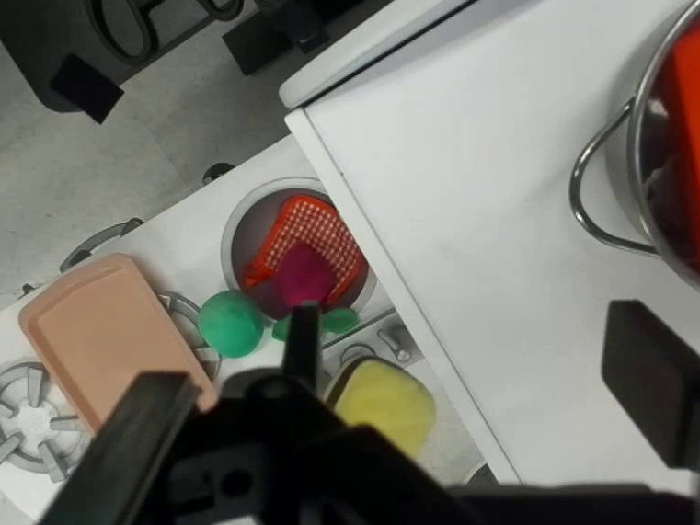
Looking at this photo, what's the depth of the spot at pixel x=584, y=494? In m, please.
0.10 meters

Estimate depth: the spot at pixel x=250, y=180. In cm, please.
70 centimeters

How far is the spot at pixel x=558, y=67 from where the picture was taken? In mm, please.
275 millimeters

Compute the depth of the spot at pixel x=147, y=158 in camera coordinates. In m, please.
1.15 meters

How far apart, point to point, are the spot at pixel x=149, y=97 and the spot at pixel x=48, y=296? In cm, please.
49 centimeters

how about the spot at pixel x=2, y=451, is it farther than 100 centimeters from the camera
nope

